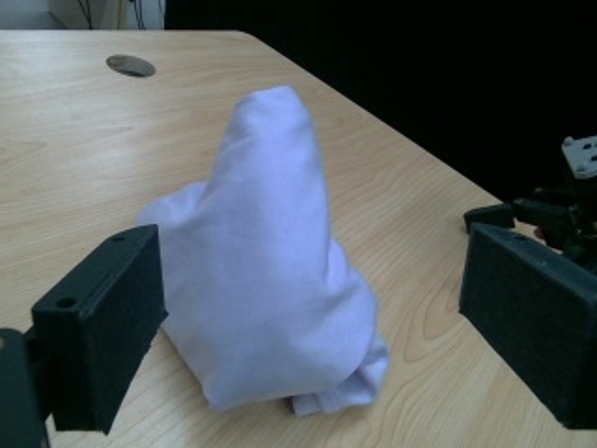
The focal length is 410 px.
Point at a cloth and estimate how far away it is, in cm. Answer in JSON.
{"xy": [269, 323], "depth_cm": 16.4}
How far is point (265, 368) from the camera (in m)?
0.17
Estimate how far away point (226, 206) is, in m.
0.18
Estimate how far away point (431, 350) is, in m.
0.26
